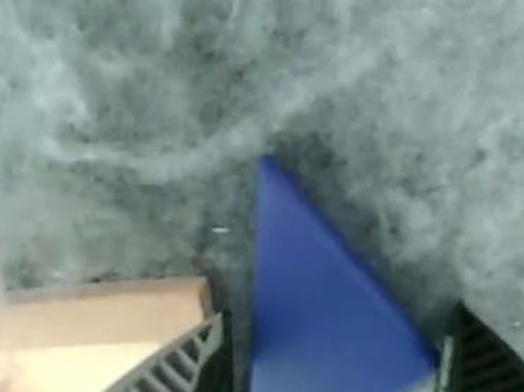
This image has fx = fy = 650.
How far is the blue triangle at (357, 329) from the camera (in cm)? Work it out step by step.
Actual size ~ 2.9 cm
Opposite edges: (255, 325), (418, 332)
Size in the image = sqrt((418 - 255)**2 + (332 - 325)**2) = 163 px
Distance = focal length * actual size / size in the image = 650 * 2.9 / 163 = 11.6 cm
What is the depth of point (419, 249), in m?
0.110
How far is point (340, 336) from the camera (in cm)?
11.6
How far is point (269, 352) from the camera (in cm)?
11.8
